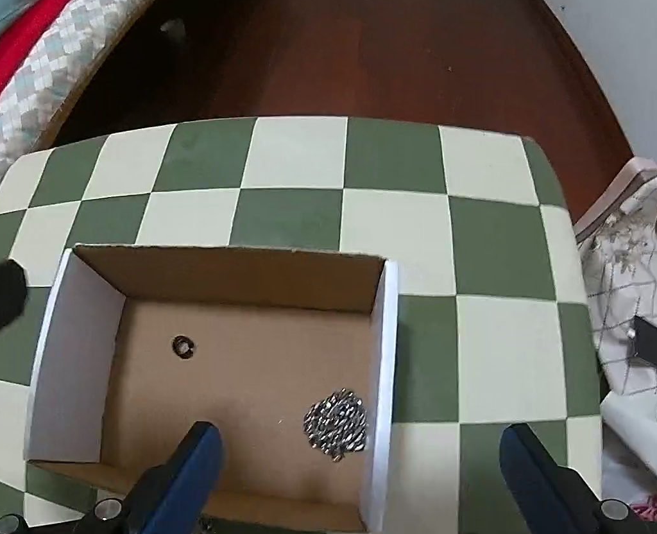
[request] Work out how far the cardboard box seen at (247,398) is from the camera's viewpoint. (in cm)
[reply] Around 22.2 cm.
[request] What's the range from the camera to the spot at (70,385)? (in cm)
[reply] 18.7 cm from the camera.
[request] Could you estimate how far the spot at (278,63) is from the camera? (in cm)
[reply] Roughly 105.8 cm from the viewpoint.
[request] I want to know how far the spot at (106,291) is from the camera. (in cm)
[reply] Maybe 22.8 cm.
